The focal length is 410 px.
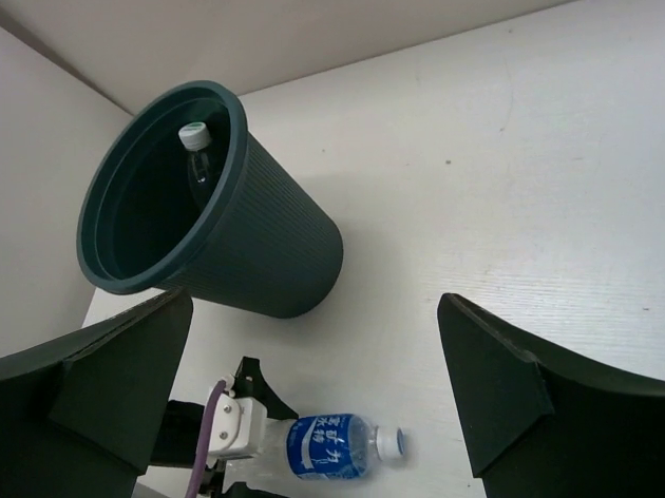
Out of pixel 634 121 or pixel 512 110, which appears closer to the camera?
pixel 634 121

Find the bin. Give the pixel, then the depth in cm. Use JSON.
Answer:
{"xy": [258, 260], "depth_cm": 41.6}

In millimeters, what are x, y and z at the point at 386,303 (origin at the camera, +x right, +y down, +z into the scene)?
(66, 66, 498)

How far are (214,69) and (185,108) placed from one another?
36.4cm

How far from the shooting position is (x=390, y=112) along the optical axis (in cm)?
61.3

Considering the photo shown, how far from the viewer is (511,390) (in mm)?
89

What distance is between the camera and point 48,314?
0.787 m

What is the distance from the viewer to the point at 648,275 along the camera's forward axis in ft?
1.229

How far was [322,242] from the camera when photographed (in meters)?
0.508

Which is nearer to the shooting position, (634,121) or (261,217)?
(261,217)

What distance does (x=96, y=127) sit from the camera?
88.6 cm

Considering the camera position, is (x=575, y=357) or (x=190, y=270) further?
(x=190, y=270)

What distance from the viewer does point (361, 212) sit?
56.9 centimetres

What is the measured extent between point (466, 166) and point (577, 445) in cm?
48.6

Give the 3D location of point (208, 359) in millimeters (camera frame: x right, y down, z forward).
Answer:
(-185, 165, 613)

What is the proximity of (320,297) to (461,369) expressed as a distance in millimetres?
422

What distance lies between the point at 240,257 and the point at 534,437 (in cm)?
34.3

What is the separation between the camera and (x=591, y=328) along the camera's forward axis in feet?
1.251
